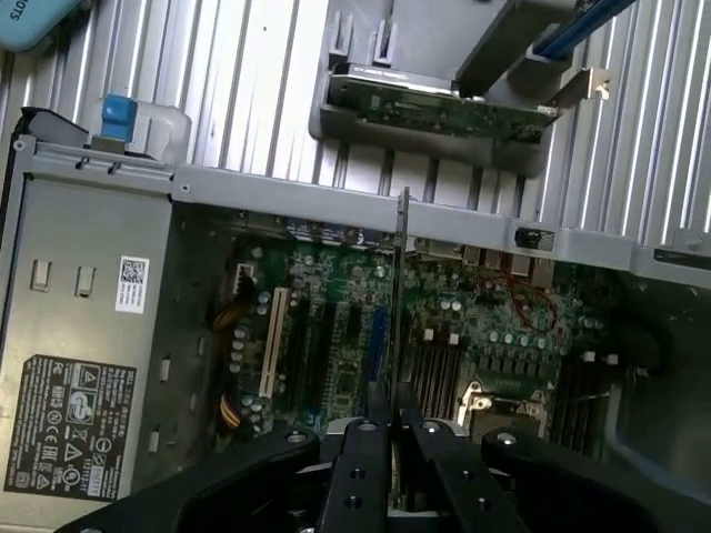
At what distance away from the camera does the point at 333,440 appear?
0.370 ft

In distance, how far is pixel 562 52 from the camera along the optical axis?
0.336m

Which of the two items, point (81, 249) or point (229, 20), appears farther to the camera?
point (229, 20)

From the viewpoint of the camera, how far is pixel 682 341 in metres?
0.309

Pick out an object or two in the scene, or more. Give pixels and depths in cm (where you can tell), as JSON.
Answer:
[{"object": "ram", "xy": [400, 279]}, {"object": "motherboard", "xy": [334, 334], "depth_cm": 35.7}]

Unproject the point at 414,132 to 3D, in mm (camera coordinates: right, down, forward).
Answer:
(51, -118, 372)

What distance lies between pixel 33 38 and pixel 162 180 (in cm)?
24.2

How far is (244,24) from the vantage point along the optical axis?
366 millimetres

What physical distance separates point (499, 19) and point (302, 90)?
16.7cm

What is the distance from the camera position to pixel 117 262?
0.658ft

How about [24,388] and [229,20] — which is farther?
[229,20]

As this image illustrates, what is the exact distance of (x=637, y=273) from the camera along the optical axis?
232 mm

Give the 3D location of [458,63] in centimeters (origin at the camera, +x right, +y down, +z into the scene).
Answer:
(8.8, -17.8, 37.2)

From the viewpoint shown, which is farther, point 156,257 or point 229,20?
point 229,20

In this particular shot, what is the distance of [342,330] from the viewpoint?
0.357 metres

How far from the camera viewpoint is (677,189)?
396 mm

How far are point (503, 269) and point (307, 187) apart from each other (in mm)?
204

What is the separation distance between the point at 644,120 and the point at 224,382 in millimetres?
434
